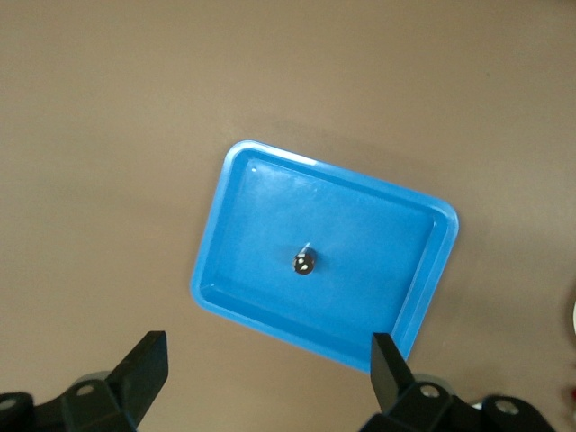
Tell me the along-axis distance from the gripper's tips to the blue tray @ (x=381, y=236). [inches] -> 13.4 inches
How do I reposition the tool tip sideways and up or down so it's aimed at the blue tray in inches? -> Right by 5.5 inches and up by 0.3 inches
